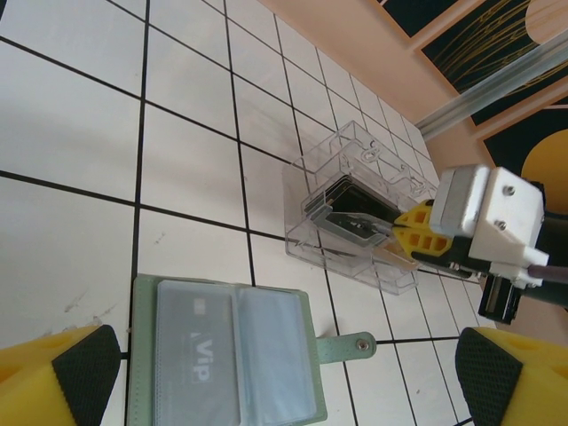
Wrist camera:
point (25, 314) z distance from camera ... 0.176 meters
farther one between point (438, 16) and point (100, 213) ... Point (438, 16)
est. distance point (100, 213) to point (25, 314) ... 0.072 meters
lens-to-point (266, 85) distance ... 0.439 meters
